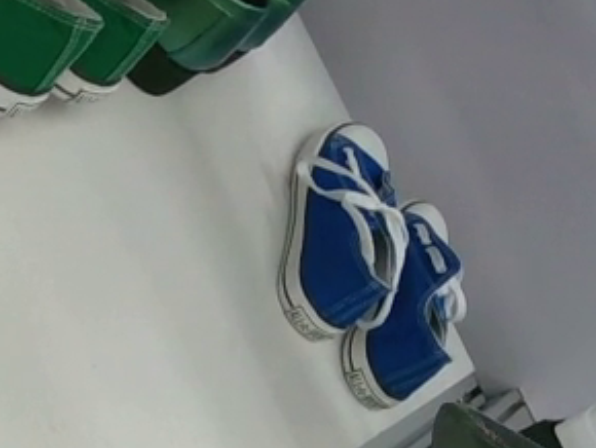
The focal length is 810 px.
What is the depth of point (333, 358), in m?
0.632
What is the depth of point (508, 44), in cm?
77.0
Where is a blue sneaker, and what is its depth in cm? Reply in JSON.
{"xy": [346, 239], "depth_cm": 59.7}
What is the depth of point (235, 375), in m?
0.543
